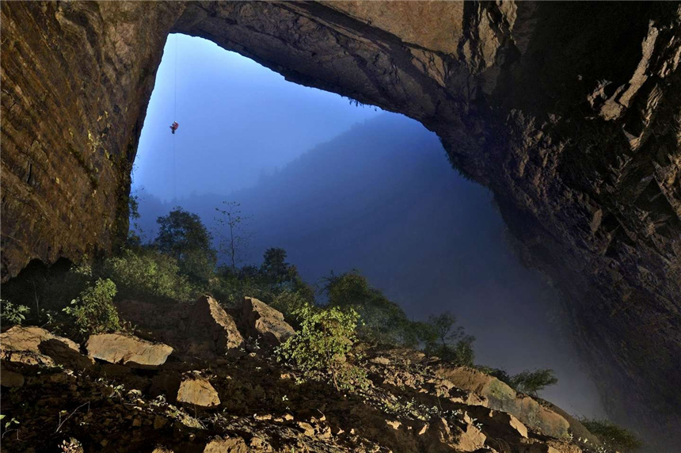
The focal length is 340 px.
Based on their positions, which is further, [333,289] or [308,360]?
[333,289]

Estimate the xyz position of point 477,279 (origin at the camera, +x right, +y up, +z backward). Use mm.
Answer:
(25906, -10137, -63750)

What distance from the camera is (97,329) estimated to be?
7.33m

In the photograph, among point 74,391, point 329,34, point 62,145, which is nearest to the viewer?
point 74,391

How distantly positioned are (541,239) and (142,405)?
30397 mm

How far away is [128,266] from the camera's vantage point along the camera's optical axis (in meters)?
13.7

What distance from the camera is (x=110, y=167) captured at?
1435 centimetres

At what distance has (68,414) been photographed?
13.9 ft

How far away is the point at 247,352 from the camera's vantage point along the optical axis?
9.27m

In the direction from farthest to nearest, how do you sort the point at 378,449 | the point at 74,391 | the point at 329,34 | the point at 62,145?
1. the point at 329,34
2. the point at 62,145
3. the point at 378,449
4. the point at 74,391

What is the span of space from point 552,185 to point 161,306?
21358 mm

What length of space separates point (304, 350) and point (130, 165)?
1390cm

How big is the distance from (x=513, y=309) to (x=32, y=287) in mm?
58647

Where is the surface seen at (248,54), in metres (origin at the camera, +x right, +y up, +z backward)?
(-7.06, 13.19, -25.73)

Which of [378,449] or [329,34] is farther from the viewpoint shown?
[329,34]

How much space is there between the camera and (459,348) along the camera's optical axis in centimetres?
1772

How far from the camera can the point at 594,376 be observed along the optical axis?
1293 inches

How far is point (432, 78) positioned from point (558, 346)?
41.9 metres

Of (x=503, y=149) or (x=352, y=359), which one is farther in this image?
(x=503, y=149)

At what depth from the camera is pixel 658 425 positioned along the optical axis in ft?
78.9

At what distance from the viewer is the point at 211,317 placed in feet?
33.4

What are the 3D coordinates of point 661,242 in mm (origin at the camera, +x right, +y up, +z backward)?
(14650, -741, -15336)

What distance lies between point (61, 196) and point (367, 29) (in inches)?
680
